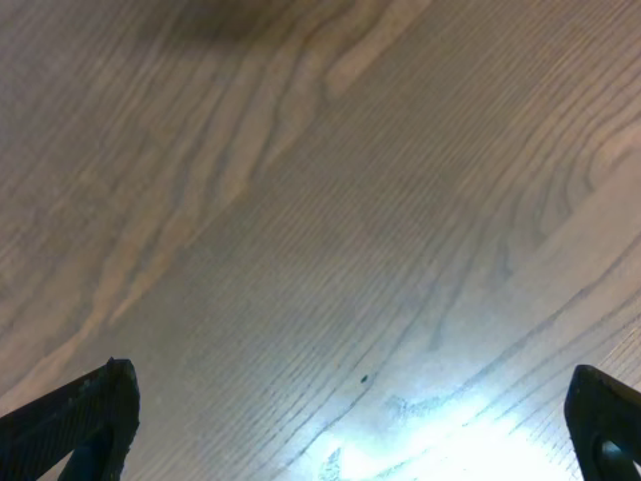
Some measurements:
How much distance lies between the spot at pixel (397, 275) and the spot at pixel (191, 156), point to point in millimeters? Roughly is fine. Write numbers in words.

One hundred sixty-eight millimetres

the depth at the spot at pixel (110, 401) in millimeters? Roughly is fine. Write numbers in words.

Eighty-eight millimetres

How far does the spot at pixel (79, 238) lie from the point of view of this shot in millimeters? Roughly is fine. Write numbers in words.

Three hundred fifteen millimetres

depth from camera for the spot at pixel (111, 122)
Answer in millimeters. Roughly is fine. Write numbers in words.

Three hundred nine millimetres

